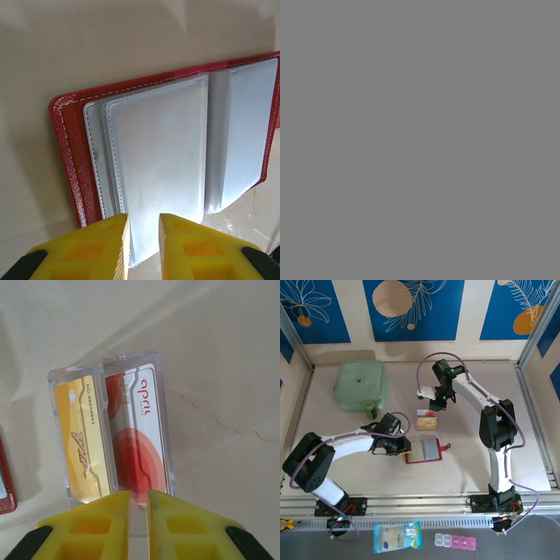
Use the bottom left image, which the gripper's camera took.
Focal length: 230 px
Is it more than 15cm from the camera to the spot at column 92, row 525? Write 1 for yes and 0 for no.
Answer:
0
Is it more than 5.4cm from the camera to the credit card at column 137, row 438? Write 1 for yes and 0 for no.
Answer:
1
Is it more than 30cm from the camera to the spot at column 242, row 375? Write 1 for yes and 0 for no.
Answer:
0
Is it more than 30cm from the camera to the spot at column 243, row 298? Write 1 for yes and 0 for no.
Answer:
0
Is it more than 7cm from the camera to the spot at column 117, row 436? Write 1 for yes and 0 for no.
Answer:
1
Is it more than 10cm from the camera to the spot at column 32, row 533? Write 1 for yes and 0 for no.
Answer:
0
